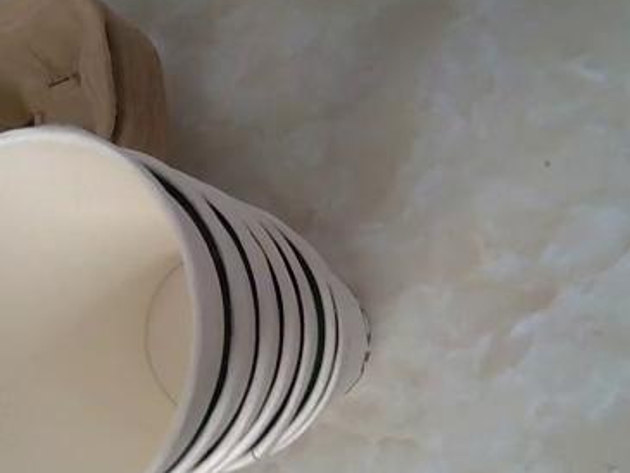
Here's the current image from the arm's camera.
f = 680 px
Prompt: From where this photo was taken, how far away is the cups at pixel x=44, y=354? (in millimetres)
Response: 193 millimetres.

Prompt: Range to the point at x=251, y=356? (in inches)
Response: 6 inches.

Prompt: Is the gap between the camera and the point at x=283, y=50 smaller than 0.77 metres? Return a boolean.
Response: True

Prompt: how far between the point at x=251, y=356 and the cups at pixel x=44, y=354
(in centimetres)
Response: 8 centimetres.

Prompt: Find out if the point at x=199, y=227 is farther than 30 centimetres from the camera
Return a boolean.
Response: False

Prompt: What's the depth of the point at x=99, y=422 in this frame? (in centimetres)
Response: 20 centimetres.

